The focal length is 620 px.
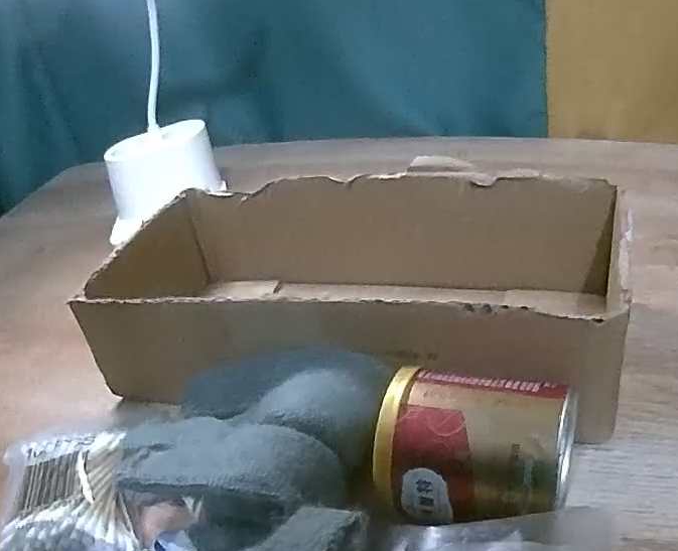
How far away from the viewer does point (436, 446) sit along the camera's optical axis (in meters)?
0.187

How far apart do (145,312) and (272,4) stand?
415 mm

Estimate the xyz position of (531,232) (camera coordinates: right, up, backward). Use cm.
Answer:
(9.9, 2.5, -31.5)

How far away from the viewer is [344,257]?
36.4 cm

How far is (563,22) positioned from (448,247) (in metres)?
0.292

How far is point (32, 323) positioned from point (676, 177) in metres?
0.516

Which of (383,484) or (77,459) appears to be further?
(77,459)

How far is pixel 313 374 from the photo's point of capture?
225 millimetres

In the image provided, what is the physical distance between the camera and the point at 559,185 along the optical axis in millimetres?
299

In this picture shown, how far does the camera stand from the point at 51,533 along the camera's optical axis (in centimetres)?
21.5

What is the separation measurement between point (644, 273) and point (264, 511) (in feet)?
0.882

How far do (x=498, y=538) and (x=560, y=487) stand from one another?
27 millimetres

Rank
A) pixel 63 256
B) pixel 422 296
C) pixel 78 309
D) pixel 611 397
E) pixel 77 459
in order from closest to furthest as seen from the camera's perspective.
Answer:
pixel 611 397 → pixel 77 459 → pixel 78 309 → pixel 422 296 → pixel 63 256

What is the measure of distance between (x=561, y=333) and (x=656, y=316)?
0.127 m

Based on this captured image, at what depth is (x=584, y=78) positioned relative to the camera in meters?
0.515

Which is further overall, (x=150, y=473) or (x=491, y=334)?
(x=491, y=334)

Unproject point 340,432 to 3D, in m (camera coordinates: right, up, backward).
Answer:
(0.000, -0.051, -0.200)

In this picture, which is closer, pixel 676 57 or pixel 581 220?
pixel 581 220

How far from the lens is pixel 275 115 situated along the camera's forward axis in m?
0.655

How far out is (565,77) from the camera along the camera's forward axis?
523mm

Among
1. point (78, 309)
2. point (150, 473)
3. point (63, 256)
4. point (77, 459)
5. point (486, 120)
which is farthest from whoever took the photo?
point (486, 120)

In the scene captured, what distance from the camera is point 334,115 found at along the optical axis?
2.069 ft

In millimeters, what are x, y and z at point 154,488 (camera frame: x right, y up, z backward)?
(-61, -63, -184)
